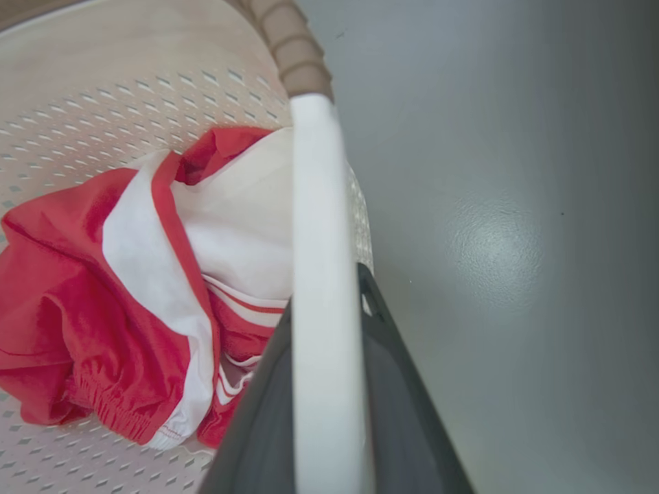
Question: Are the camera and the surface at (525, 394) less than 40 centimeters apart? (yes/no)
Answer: Yes

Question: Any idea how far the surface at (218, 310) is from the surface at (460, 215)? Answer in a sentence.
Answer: Taking depth into account, the surface at (218, 310) and the surface at (460, 215) are 15.6 centimeters apart.

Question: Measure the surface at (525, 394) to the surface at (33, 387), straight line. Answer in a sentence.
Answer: Measured in 3D, the distance from the surface at (525, 394) to the surface at (33, 387) is 30.0 centimeters.

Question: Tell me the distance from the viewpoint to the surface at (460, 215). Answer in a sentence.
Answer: The image puts the surface at (460, 215) at a depth of 21.0 centimeters.

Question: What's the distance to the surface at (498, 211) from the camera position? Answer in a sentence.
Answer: From where the picture was taken, the surface at (498, 211) is about 20.5 centimeters away.

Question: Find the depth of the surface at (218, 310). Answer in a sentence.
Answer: The distance between the camera and the surface at (218, 310) comes out to 18.4 centimeters.

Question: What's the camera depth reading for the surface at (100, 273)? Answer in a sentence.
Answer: The camera is separated from the surface at (100, 273) by 18.9 centimeters.

